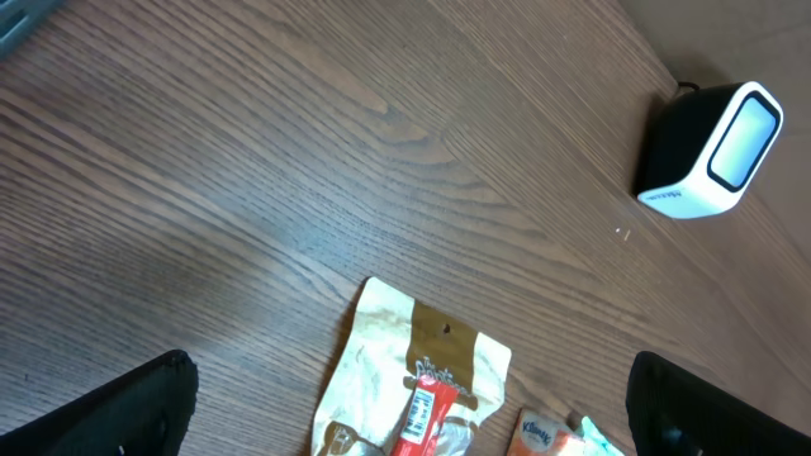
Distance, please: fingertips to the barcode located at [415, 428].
19.9 centimetres.
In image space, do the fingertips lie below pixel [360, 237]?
Yes.
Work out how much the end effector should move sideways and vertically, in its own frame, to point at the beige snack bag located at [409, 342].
It's 0.3 centimetres to the right and 12.5 centimetres down in the gripper's frame.
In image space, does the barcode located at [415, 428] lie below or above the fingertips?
In the camera image, the barcode located at [415, 428] is below the fingertips.
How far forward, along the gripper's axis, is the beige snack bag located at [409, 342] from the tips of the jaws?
The beige snack bag located at [409, 342]: 15.1 centimetres.
